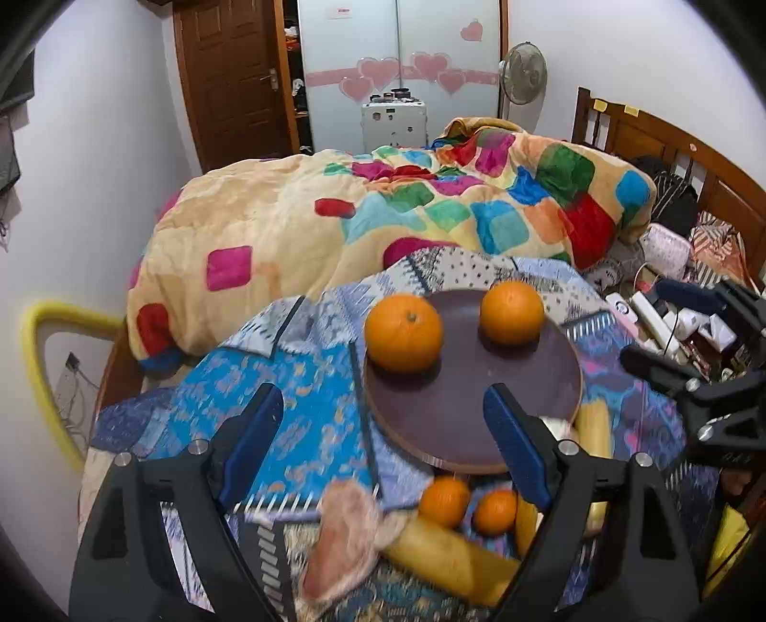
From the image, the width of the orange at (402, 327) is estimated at 6.4 centimeters.
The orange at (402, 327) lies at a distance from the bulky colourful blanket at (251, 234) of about 40.5 centimeters.
